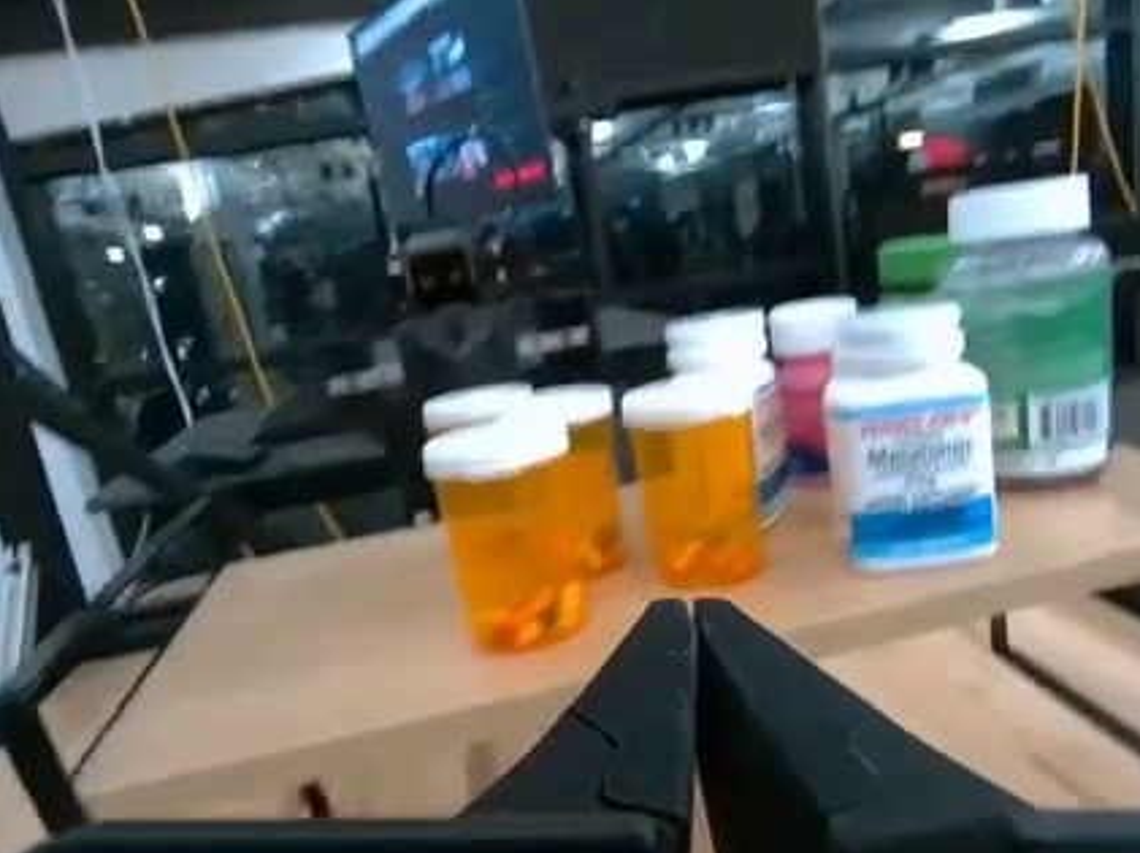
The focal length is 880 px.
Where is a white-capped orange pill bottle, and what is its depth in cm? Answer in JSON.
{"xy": [488, 464], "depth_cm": 25.6}
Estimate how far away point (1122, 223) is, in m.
2.628
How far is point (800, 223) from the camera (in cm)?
362.6
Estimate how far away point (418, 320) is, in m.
0.578
